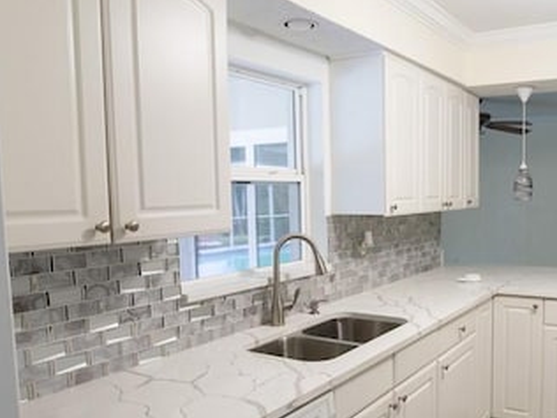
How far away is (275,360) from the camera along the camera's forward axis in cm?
185

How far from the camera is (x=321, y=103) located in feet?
9.10

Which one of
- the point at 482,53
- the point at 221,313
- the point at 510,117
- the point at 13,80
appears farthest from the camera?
the point at 510,117

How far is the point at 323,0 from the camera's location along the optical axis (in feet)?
7.03

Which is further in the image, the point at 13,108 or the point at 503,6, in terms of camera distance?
the point at 503,6

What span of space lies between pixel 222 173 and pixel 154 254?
0.41m

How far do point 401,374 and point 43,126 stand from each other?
1.46 meters

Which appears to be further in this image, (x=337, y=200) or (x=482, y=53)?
(x=482, y=53)

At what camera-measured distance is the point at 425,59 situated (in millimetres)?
2891

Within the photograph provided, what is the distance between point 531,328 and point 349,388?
1.62 meters

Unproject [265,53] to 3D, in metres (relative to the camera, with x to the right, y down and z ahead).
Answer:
(-0.04, -0.66, 2.44)

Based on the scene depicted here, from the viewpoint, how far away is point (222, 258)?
2.38 metres

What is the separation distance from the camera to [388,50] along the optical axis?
2.59 meters

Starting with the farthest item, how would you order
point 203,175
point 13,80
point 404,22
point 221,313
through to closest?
point 404,22, point 221,313, point 203,175, point 13,80

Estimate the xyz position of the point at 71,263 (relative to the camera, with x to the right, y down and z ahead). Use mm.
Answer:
(-581, 166, 1721)

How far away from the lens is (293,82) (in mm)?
2735

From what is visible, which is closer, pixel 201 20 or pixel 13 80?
pixel 13 80

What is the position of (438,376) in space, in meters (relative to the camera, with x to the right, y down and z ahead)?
(0.73, 0.77, 2.34)

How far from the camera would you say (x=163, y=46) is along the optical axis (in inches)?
63.2

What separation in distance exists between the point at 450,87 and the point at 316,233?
131 centimetres

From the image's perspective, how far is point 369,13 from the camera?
2.43m

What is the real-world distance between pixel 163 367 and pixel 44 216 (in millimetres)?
705

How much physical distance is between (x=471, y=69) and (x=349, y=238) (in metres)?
1.43
